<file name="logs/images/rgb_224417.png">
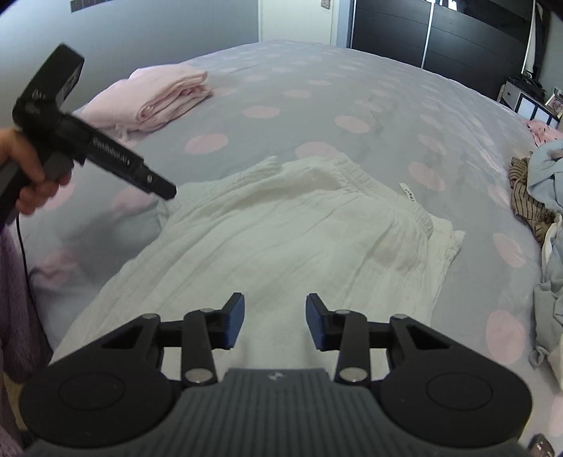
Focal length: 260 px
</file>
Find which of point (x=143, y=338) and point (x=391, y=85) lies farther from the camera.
Point (x=391, y=85).
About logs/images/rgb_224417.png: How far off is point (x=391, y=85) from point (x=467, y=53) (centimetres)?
158.0 centimeters.
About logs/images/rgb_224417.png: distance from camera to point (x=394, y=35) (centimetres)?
156.0 centimeters.
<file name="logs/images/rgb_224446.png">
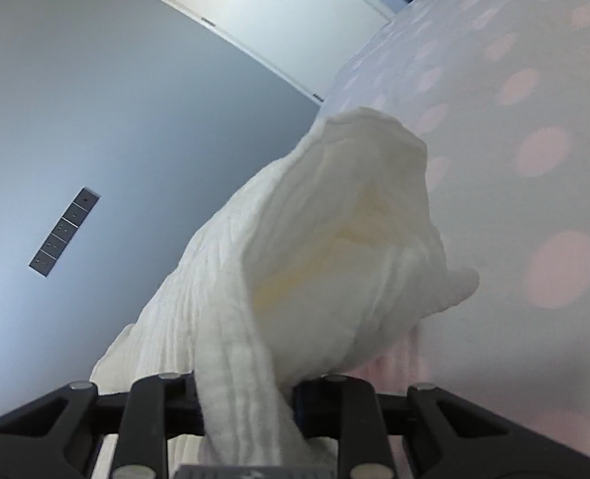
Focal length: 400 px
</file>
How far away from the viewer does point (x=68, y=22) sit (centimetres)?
172.2 centimeters.
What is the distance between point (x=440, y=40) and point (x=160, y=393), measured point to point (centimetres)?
90.3 centimeters.
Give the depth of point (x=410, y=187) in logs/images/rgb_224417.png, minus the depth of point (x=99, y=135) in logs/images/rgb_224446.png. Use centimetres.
-131.0 centimeters.
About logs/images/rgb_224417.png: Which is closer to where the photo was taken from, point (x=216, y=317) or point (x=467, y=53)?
Point (x=216, y=317).
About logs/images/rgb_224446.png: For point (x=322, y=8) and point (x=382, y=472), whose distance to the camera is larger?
Point (x=322, y=8).
